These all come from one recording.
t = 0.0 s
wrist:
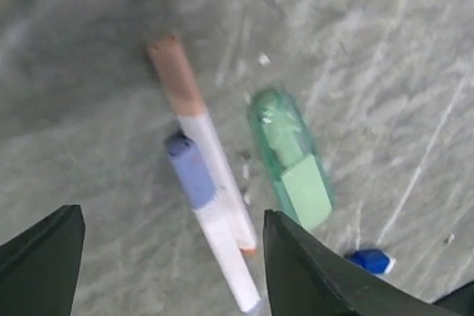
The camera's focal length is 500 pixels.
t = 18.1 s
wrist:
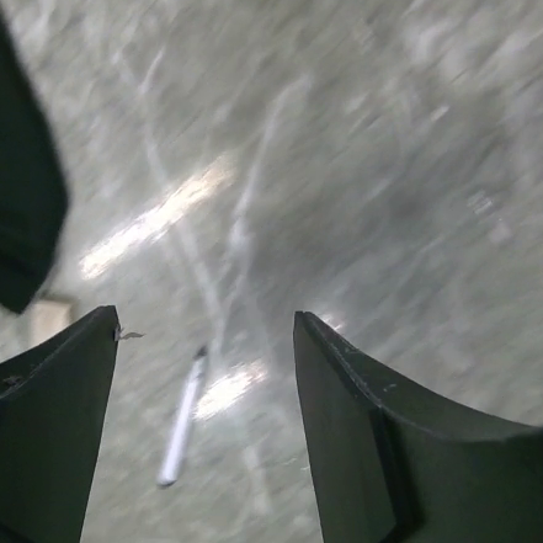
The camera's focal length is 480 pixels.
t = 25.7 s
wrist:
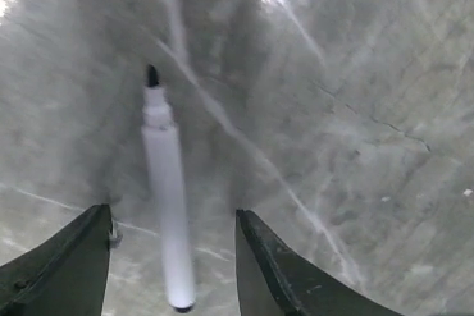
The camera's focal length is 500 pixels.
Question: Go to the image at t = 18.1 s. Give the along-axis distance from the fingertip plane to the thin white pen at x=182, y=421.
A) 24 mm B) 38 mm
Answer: A) 24 mm

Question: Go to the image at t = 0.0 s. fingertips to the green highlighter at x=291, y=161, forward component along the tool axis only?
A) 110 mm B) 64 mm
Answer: B) 64 mm

